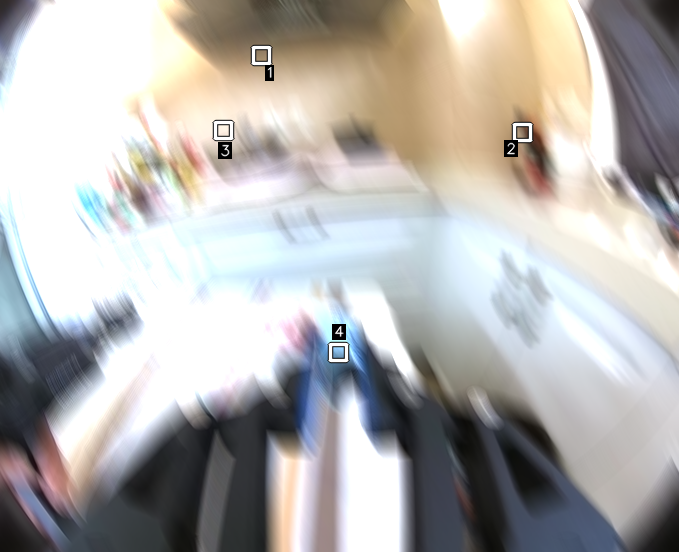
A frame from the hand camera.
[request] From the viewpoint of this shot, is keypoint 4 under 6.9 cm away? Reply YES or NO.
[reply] NO
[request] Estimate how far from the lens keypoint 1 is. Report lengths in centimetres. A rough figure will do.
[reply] Maybe 89 cm.
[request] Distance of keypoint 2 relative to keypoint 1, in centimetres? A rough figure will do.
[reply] Roughly 118 cm.
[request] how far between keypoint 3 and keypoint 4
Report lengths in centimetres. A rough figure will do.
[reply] About 130 cm, straight-line.
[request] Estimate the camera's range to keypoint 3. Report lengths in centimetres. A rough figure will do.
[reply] I'd say 104 cm.
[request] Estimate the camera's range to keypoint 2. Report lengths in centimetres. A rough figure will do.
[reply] I'd estimate 61 cm.
